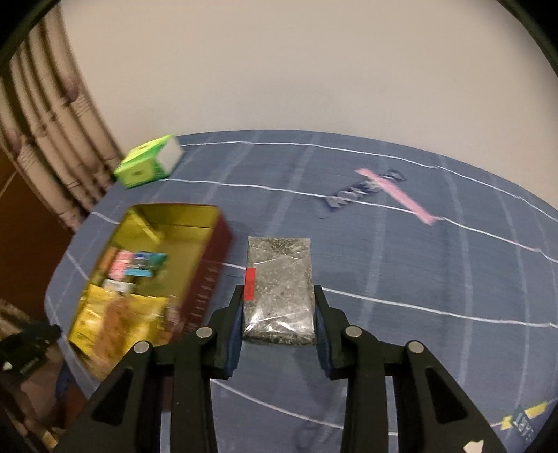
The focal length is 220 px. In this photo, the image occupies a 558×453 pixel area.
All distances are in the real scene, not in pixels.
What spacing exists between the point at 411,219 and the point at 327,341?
22.8 centimetres

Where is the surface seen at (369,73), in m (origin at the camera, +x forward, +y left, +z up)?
(0.253, -0.150, 0.270)

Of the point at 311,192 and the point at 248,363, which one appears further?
the point at 311,192

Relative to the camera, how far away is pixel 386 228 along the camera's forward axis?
234 millimetres

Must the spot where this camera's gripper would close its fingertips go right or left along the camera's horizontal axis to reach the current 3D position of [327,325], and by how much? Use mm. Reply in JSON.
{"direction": "right", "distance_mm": 19}

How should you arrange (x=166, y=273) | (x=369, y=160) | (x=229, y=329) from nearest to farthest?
(x=229, y=329)
(x=166, y=273)
(x=369, y=160)

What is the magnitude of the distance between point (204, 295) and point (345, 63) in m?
0.396

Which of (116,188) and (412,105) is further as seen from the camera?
(116,188)

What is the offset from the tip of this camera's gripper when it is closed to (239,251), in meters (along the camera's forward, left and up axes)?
(0.122, 0.046, 0.020)

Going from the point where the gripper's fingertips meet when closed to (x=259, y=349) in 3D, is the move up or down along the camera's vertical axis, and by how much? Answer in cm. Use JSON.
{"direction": "down", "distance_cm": 6.9}

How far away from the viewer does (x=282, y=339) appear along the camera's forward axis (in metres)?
0.088

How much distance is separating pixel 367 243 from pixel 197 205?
201 millimetres

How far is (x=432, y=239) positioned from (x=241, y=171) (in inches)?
12.02

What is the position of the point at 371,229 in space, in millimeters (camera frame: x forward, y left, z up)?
(237, -110, 9)

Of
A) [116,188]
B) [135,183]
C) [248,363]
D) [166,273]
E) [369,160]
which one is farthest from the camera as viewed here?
[116,188]

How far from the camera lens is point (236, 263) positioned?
24.2 centimetres

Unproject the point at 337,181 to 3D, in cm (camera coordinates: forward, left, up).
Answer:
(29.4, -8.5, 8.1)

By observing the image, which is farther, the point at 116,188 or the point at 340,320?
the point at 116,188

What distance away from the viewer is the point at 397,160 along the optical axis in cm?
30.2

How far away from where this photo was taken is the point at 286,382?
0.521ft

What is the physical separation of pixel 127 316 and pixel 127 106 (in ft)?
2.300

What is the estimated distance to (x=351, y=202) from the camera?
0.876 feet

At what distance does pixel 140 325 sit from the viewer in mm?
171

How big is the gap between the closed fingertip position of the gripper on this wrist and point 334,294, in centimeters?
9.3

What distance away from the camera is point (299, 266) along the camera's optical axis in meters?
0.111

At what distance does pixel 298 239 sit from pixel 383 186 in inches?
8.55

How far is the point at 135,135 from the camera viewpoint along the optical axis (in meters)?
0.587
